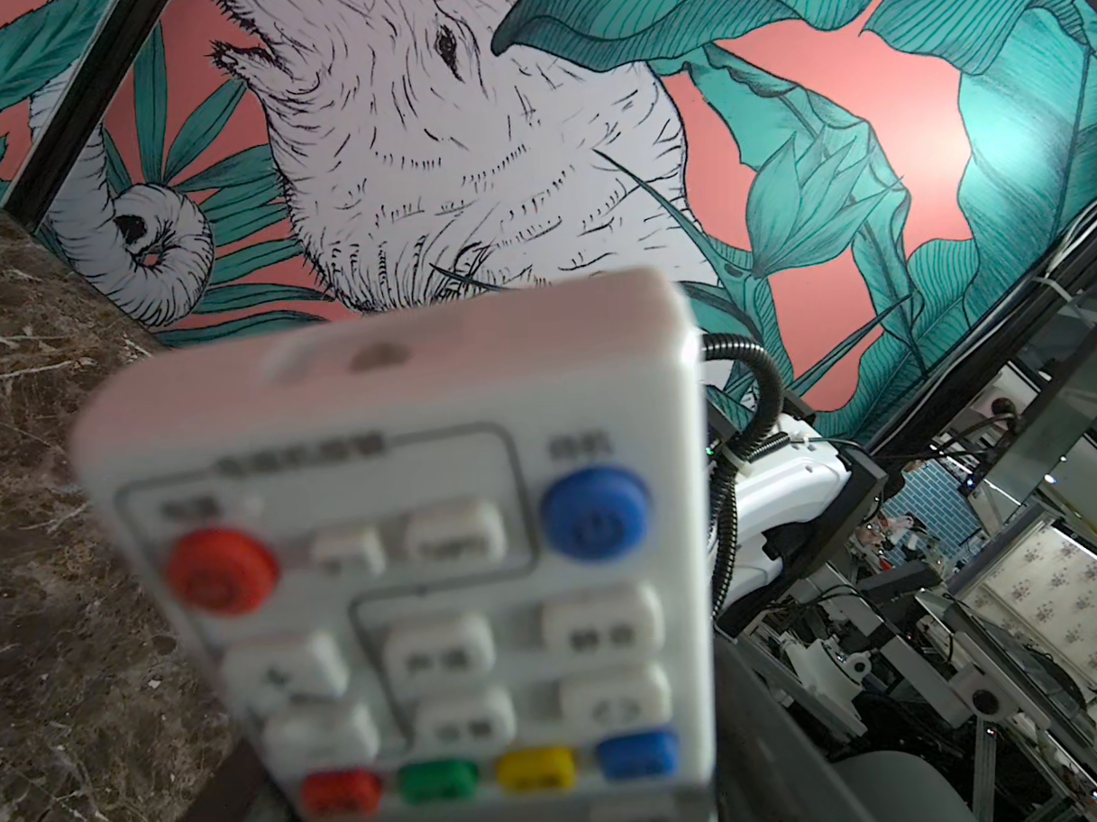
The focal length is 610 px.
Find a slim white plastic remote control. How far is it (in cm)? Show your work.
Position in the image: (404, 510)
Opposite edges: (152, 593), (705, 576)
Size in pixels = sqrt((705 - 152)^2 + (593 - 576)^2) = 553 px
Actual size: about 4.7 cm
Depth = focal length * actual size / size in pixels = 610 * 4.7 / 553 = 5.2 cm
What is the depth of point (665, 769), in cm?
6.2
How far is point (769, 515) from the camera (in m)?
0.41
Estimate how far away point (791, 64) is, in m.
0.68
